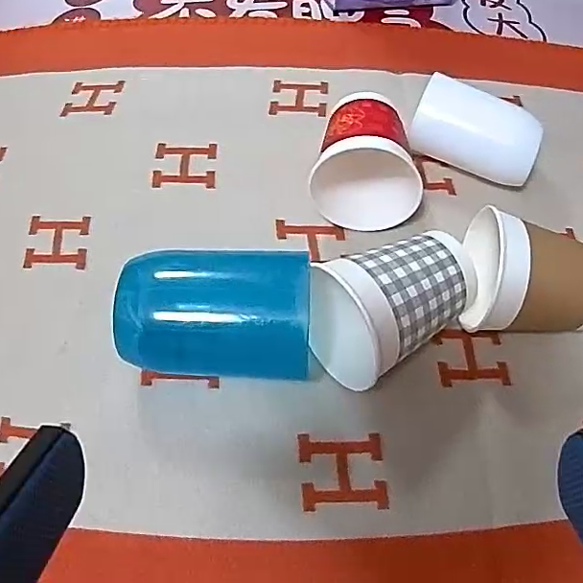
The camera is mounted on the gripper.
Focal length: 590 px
To stop the red paper cup at (366, 184) from being pushed sideways into the white plastic cup at (462, 128), which side of the red paper cup at (366, 184) should a stopper go on, right or left, as the camera sees it?
Right
Looking from the camera, where would a wedge on the red paper cup at (366, 184) stop it from drifting sideways into the white plastic cup at (462, 128), left or right?
Right
